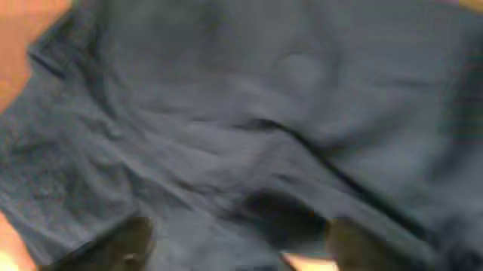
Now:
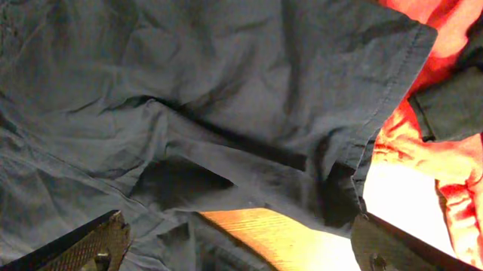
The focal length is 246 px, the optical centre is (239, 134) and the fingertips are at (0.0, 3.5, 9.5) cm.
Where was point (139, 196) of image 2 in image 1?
[230, 223]
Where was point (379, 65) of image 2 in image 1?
out of view
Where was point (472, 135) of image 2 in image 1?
out of view
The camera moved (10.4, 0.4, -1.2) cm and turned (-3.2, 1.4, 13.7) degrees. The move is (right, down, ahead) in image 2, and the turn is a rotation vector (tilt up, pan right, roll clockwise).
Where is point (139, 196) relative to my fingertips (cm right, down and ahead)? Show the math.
In image 1: (230, 223)
Lens distortion: small
Corrected for the turn = (230, 223) rotated by (3.2, -1.4, -13.7) degrees = (244, 208)
Parallax in x = 244 − 139 = 105 px
Pixels from centre = 244 − 239 = 5 px
Depth = (focal length × move right − pixels from centre × move ahead) / parallax = (246 × 10.4 − 5 × (-1.2)) / 105 = (2558.4 − (-6)) / 105 = 2564.4 / 105 = 24.4 cm
Right of the camera = (x − centre x) × depth / focal length = (139 − 239) × 24.4 / 246 = -9.9 cm
Down from the camera = (y − centre y) × depth / focal length = (196 − 134) × 24.4 / 246 = 6.1 cm
From the fingertips = (right, down, depth) − fingertips = (-9.9, 6.1, 24.4) − (0.0, 3.5, 9.5) = (-9.9, 2.6, 14.9) cm
Would closing now pinch that exact spot? no
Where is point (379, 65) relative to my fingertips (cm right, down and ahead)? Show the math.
In image 1: out of view, so can't triangulate
Estimated depth ≈ 19.2 cm
Right of the camera ≈ 11.1 cm
Down from the camera ≈ -5.5 cm
From the fingertips = (right, down, depth) − fingertips = (11.1, -5.5, 19.2) − (0.0, 3.5, 9.5) = (11.1, -9.0, 9.7) cm
Would closing now pinch that exact spot? no
